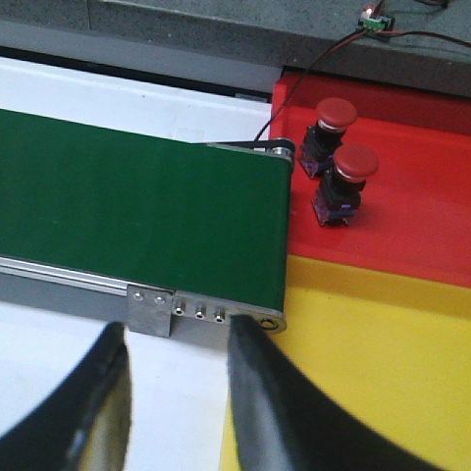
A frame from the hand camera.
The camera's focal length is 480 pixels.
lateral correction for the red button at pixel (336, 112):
14.5 centimeters to the right
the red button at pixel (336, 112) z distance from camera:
45.3 centimeters
